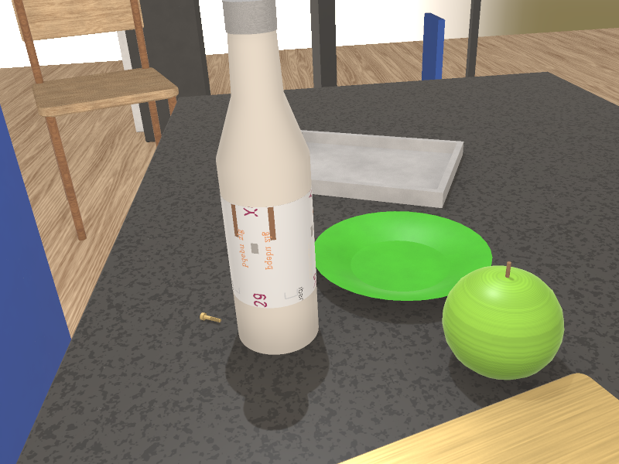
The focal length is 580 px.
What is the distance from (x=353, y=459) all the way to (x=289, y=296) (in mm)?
116

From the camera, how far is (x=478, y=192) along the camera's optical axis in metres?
0.63

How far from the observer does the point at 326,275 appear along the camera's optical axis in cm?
46.1

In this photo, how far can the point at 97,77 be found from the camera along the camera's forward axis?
2.10 m

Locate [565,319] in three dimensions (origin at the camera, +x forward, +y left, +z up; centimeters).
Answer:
(42.7, -19.0, -6.4)

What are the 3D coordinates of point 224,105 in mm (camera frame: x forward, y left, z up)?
(993, 146, 218)

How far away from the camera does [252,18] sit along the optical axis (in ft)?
1.04

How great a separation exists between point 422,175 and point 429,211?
0.296 ft

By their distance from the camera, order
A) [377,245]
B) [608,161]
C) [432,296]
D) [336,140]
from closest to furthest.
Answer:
[432,296] < [377,245] < [608,161] < [336,140]

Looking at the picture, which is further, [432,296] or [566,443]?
[432,296]

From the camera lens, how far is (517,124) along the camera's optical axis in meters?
0.83

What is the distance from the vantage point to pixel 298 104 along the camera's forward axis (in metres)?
0.98

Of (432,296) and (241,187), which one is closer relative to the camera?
(241,187)

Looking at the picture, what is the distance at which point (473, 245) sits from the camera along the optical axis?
1.637 ft

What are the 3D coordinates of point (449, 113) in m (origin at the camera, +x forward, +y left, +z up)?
(0.891, -0.217, 0.183)

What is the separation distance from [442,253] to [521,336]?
180 millimetres

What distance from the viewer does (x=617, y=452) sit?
30.5 cm

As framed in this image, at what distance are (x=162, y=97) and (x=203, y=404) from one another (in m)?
1.67

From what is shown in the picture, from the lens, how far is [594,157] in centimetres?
70.4

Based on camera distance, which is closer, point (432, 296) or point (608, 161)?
point (432, 296)

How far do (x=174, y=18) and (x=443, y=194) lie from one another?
2341 mm

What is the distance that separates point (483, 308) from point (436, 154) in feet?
1.36

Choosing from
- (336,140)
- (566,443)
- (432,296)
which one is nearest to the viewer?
(566,443)
